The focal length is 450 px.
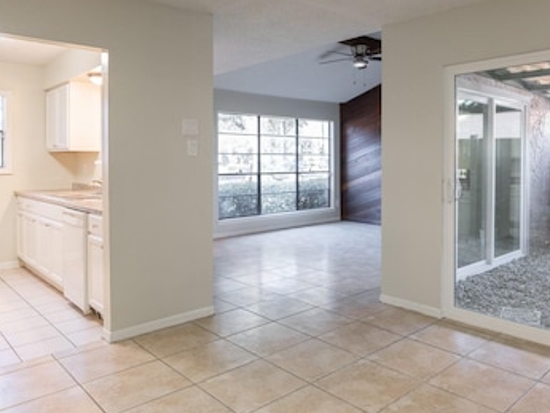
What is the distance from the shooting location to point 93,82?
5.24m

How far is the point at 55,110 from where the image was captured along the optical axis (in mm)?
5674

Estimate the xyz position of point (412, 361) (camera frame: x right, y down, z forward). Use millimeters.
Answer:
(906, 995, 2955)

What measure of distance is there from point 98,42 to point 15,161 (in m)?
3.21

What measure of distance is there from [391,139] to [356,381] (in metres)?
2.09

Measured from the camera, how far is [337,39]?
175 inches

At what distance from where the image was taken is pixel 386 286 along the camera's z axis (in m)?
4.11

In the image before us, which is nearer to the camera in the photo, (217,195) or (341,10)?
(341,10)

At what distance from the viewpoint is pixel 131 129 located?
3.51 metres

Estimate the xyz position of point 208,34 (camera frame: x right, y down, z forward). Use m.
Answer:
(-0.55, -1.46, 3.79)

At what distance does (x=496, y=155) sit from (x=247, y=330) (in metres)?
2.50

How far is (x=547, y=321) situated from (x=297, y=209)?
6.55 m

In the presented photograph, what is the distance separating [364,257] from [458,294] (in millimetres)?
2502

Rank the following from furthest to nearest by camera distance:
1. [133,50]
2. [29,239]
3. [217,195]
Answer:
[217,195], [29,239], [133,50]

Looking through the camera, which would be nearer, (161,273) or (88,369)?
(88,369)

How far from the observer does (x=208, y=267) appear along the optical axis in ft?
13.1

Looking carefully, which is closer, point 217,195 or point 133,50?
point 133,50

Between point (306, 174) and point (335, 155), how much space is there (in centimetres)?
87

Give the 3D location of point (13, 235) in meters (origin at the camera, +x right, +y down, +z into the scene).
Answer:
(-3.05, 0.30, 5.92)

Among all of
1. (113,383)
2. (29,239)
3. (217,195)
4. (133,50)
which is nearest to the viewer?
(113,383)

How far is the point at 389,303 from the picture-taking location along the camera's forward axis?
407 cm

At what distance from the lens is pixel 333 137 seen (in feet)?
32.4

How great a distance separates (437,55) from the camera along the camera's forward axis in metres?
3.47
